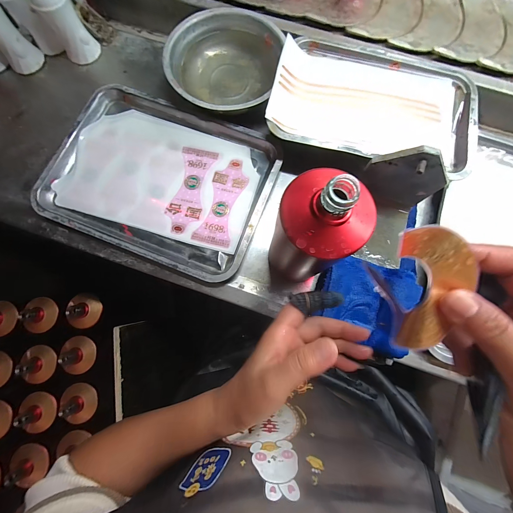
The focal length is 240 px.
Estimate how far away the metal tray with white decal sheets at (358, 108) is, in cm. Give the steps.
Opposite edges: (274, 79), (478, 131)
Actual size ≈ 32.8 cm
Size in pixels = sqrt((478 - 274)^2 + (131 - 79)^2) = 211 px
Distance = focal length * actual size / size in pixels = 240 * 32.8 / 211 = 37.3 cm
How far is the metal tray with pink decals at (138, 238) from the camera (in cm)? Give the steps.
Opposite edges: (63, 140), (260, 220)
Actual size ≈ 34.0 cm
Size in pixels = sqrt((260 - 63)^2 + (220 - 140)^2) = 213 px
Distance = focal length * actual size / size in pixels = 240 * 34.0 / 213 = 38.3 cm
